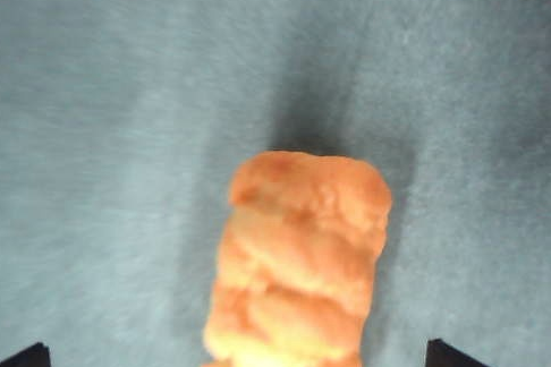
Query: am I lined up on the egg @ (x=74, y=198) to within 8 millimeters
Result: not in the image
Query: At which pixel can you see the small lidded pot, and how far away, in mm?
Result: small lidded pot not visible
Query: Quick one: fingertip distance to the bread?
Result: 44 millimeters
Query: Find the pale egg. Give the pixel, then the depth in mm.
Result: no pale egg in view
